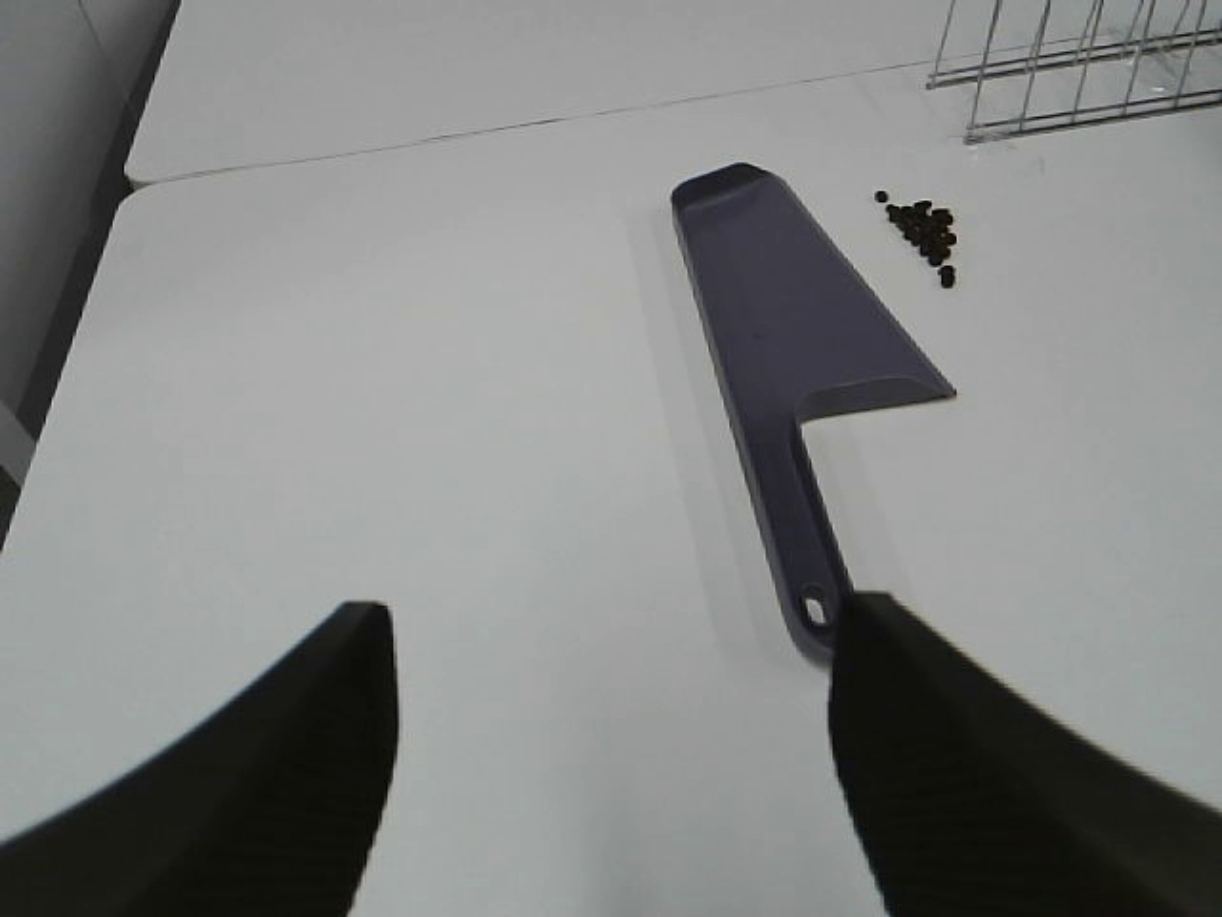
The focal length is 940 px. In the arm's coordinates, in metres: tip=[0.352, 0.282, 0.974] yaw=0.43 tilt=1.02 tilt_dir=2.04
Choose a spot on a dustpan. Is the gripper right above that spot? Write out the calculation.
Dustpan: at (793, 344)
Spot straight below the gripper: below the image
Error right in the image: about 0.087 m
Error up in the image: about 0.277 m
Image right, in the arm's axes = (cos(yaw), sin(yaw)) = (cos(0.43), sin(0.43)) = (0.909, 0.417)
Image up, in the arm's axes = (-sin(yaw), cos(yaw)) = (-0.417, 0.909)
Move = error right * image right + error up * image up = 0.087 * (0.909, 0.417) + 0.277 * (-0.417, 0.909) = (-0.036, 0.288) m
Target = tip + move = (0.352, 0.282) + (-0.036, 0.288) = (0.316, 0.570) m
Distance to move = sqrt((-0.036)^2 + 0.288^2) = 0.290 m
Lined up (within 0.02 m)? 0.290 >= 0.02, so no
